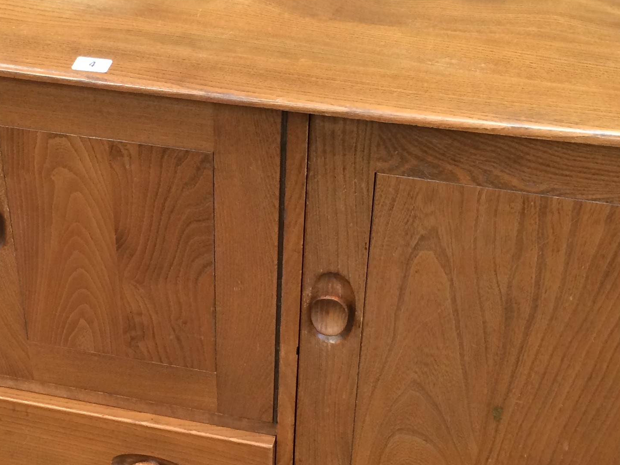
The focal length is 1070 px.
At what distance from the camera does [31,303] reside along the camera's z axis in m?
1.11

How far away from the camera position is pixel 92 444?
3.88 ft

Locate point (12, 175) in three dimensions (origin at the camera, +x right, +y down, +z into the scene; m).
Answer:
(-0.29, -0.06, 1.03)

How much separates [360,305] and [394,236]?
0.09 m

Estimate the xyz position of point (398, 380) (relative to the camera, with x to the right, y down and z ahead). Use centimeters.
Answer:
(9, 14, 107)

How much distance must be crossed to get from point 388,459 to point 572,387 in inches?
8.1

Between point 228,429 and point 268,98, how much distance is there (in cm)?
40

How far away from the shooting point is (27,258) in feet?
3.55

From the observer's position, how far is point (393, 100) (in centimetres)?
91

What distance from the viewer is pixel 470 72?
95 cm

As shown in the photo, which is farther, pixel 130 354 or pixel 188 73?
pixel 130 354

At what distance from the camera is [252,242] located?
1.01 m

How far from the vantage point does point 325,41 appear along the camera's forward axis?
0.99m

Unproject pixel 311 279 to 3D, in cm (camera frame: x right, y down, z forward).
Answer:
(0, 4, 103)

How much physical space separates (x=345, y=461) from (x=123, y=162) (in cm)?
40

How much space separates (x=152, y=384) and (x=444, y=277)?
0.34 m

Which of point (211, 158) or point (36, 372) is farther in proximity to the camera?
point (36, 372)

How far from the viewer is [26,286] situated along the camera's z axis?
1.10m

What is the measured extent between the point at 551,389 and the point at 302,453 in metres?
0.27

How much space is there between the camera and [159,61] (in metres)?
0.95
